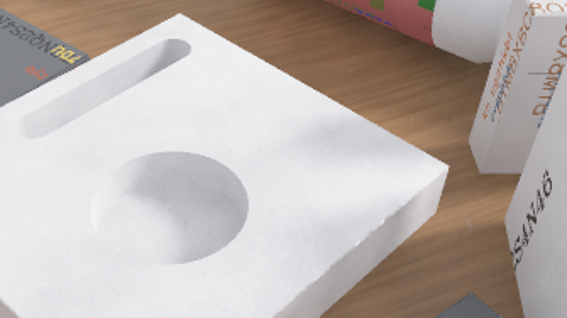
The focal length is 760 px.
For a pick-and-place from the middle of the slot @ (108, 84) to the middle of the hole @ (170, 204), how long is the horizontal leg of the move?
67 mm

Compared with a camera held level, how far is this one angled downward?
42°

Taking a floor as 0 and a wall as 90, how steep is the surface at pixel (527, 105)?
90°

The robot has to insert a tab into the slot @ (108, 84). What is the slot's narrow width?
14 mm

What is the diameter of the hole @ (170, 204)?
49 mm

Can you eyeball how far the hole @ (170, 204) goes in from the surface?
14 mm

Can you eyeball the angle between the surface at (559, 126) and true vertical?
0°

